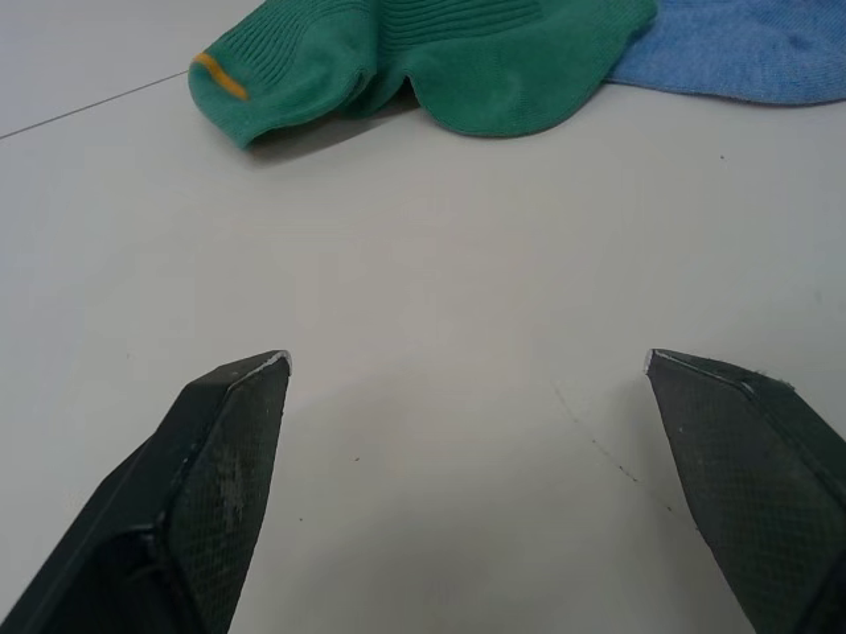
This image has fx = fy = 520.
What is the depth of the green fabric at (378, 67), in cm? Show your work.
Real size ≈ 15.6 cm
Edge pixels: (189, 75), (618, 59)
Size in the image = √((618 − 189)² + (75 − 59)²) = 429 px
Depth = focal length × real size ÷ size in the image = 520 × 15.6 ÷ 429 = 18.9 cm
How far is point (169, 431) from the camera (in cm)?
6.5
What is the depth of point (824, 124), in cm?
14.7
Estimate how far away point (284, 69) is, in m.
0.19
